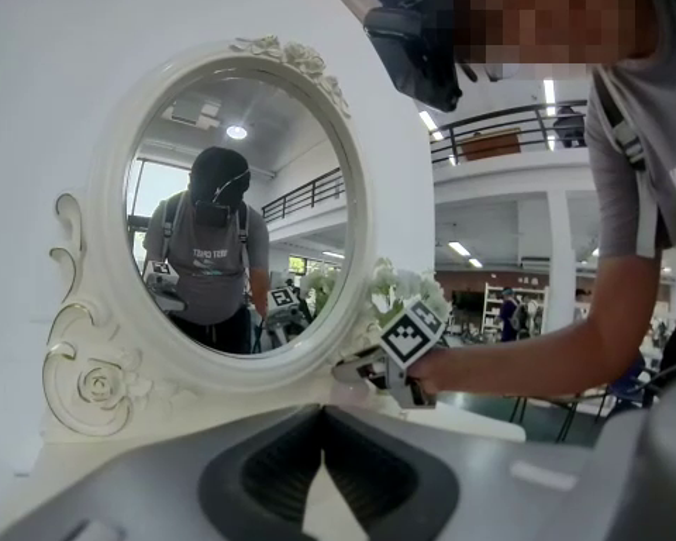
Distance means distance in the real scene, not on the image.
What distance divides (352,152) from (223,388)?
0.506m

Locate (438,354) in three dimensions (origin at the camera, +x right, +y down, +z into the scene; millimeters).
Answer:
(148, 117, 280)

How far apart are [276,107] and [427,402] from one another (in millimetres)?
569

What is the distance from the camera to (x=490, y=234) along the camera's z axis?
3.872m

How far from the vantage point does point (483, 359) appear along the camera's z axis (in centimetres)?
25.7

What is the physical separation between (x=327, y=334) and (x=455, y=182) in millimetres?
3135

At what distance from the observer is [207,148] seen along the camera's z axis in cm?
26.6

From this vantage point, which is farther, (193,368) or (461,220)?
(461,220)

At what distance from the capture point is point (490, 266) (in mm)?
5617

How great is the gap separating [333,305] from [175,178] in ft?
1.134

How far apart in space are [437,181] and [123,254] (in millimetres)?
3318

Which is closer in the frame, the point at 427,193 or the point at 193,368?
the point at 193,368

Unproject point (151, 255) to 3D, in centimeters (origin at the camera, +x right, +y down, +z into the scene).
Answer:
(-23.6, -2.7, 21.4)

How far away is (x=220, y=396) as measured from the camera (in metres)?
0.256

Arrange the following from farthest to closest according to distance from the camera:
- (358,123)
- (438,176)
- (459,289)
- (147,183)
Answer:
(459,289), (438,176), (358,123), (147,183)

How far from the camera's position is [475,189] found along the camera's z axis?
2.544 metres

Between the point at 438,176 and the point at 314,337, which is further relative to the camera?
the point at 438,176

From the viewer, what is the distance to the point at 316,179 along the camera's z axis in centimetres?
41.2

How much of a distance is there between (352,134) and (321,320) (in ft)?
1.290

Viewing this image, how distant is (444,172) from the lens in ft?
9.011

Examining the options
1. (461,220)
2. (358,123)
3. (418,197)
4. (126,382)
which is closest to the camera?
(126,382)

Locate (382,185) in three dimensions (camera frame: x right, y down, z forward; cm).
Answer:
(12.7, -24.3, 59.5)

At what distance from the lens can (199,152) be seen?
0.257m
